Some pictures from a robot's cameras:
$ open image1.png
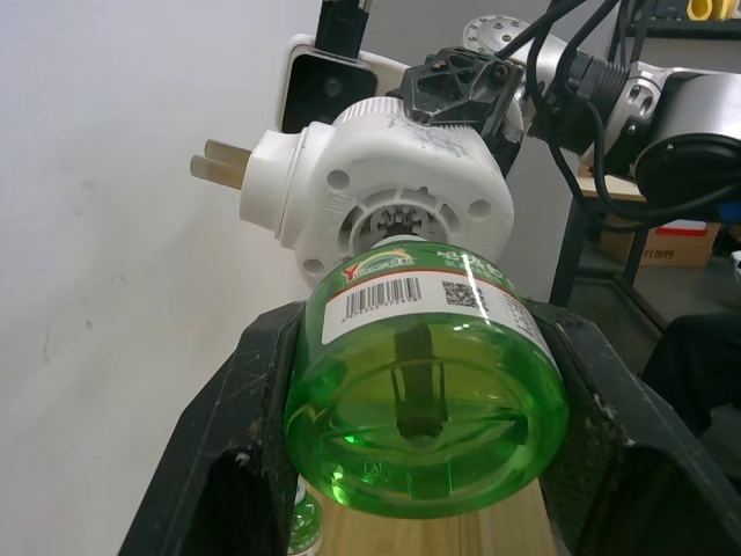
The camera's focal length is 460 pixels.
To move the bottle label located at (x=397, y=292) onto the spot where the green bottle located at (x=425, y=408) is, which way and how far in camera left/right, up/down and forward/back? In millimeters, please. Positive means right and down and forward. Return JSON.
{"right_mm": 4, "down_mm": 17, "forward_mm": 0}
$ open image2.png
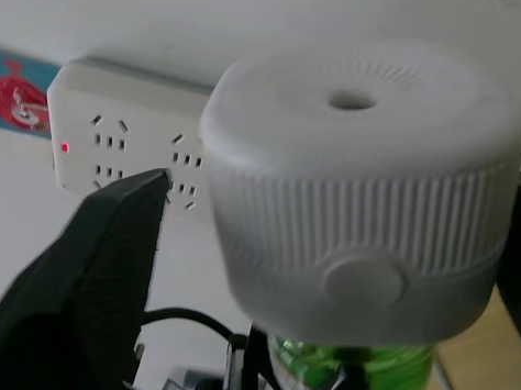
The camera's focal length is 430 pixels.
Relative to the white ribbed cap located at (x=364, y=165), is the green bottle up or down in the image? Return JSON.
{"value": "down"}
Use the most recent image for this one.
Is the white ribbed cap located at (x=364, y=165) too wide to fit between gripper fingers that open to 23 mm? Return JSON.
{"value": true}
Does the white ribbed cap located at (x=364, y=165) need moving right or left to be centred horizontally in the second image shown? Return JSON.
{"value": "left"}
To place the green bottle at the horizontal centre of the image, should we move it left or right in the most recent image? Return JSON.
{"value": "left"}
